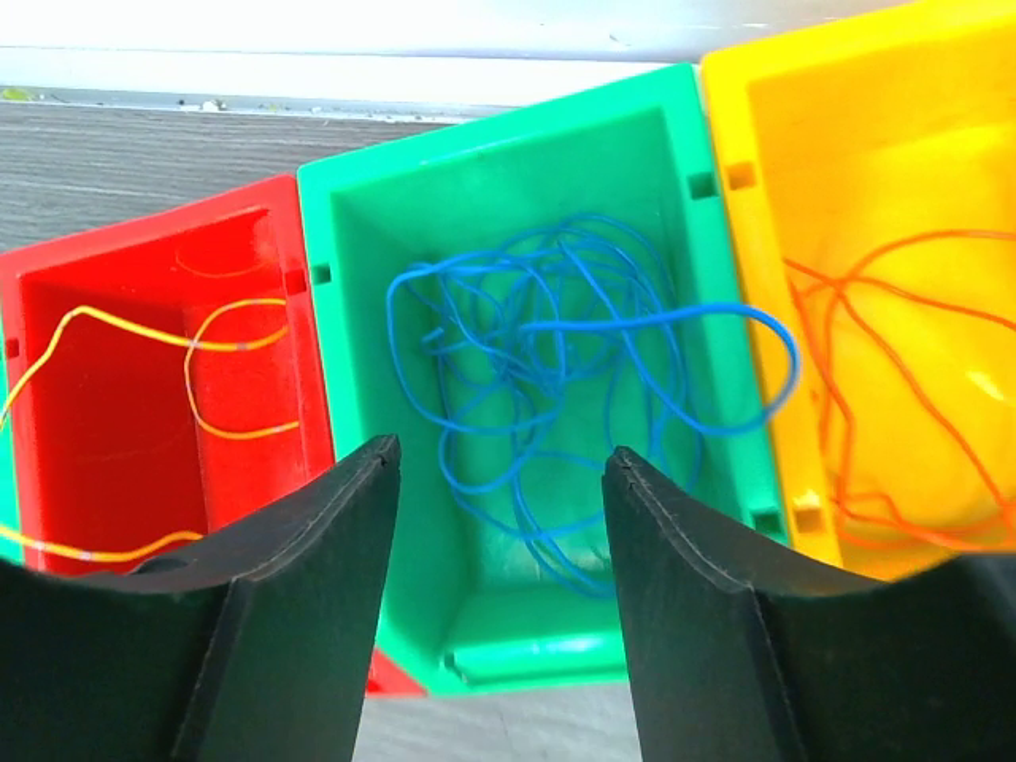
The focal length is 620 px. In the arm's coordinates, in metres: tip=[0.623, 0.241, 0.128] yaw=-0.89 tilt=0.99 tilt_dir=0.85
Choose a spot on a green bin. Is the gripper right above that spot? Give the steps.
Green bin: at (473, 623)
Spot straight below the gripper: (563, 451)
Offset right in the picture ≈ -0.028 m
Offset up in the picture ≈ -0.061 m
Picture right, in the arm's axes = (cos(yaw), sin(yaw)) = (cos(-0.89), sin(-0.89)) = (0.629, -0.777)
Picture up, in the arm's axes = (-sin(yaw), cos(yaw)) = (0.777, 0.629)
Move = offset right × picture right + offset up × picture up = -0.028 × (0.629, -0.777) + (-0.061) × (0.777, 0.629) = (-0.065, -0.017) m
Target = tip + move = (0.623, 0.241) + (-0.065, -0.017) = (0.558, 0.224) m
Distance to move = √((-0.065)² + (-0.017)²) = 0.067 m
Lined up (within 0.02 m)? 0.067 ≥ 0.02, so no
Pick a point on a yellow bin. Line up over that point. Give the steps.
Yellow bin: at (865, 127)
Spot straight below the gripper: (563, 451)
Offset right in the picture ≈ 0.103 m
Offset up in the picture ≈ 0.105 m
Picture right, in the arm's axes = (cos(yaw), sin(yaw)) = (cos(-0.89), sin(-0.89)) = (0.629, -0.777)
Picture up, in the arm's axes = (-sin(yaw), cos(yaw)) = (0.777, 0.629)
Move = offset right × picture right + offset up × picture up = 0.103 × (0.629, -0.777) + 0.105 × (0.777, 0.629) = (0.146, -0.014) m
Target = tip + move = (0.623, 0.241) + (0.146, -0.014) = (0.769, 0.227) m
Distance to move = √(0.146² + (-0.014)²) = 0.147 m
Lined up before moving (within 0.02 m)? 0.147 ≥ 0.02, so no
